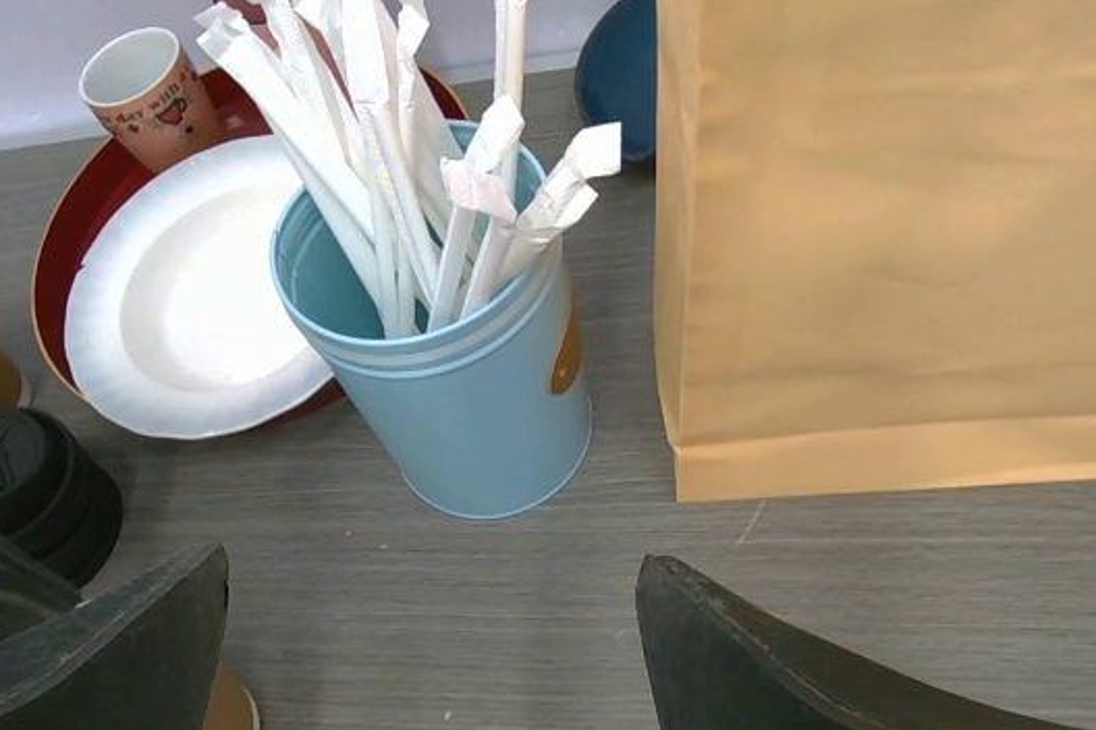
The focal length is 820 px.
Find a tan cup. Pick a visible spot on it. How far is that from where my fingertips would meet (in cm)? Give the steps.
Where the fingertips would meet: pixel (428, 574), depth ≈ 14.9 cm
Tan cup: pixel (142, 92), depth ≈ 46.9 cm
Ahead = object depth − fingertip depth = 46.9 − 14.9 = 32.0 cm
Right of the fingertips ≈ -17.2 cm
Down from the fingertips ≈ -24.1 cm
Distance = √(ahead² + right² + down²) = √(32.0² + (-17.2)² + (-24.1)²) = 43.6 cm
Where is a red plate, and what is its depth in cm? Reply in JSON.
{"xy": [111, 177], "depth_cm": 57.2}
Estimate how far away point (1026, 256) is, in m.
0.212
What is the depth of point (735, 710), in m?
0.101
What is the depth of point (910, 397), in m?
0.290
